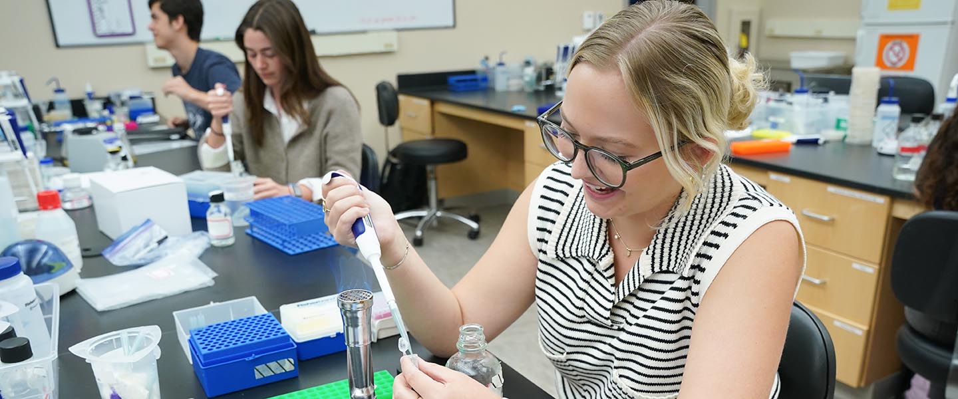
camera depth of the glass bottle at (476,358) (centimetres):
99.4
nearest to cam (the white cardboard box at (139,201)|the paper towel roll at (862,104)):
white cardboard box
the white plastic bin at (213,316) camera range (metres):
1.220
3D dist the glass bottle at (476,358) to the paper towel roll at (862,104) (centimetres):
158.8
